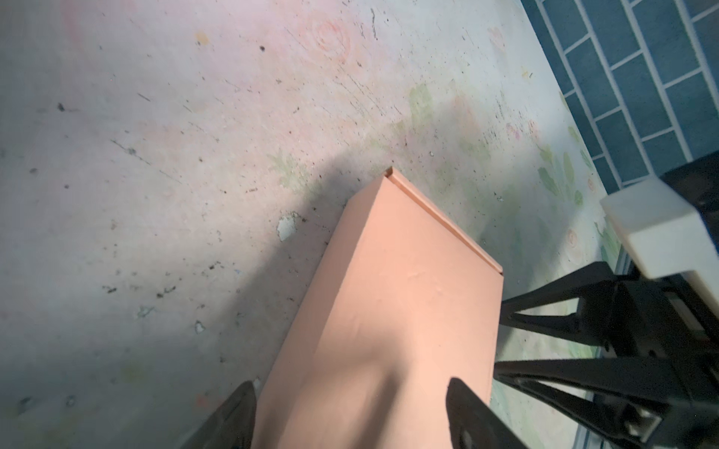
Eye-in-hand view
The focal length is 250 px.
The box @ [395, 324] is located 0.03 metres from the end effector's fingertips.
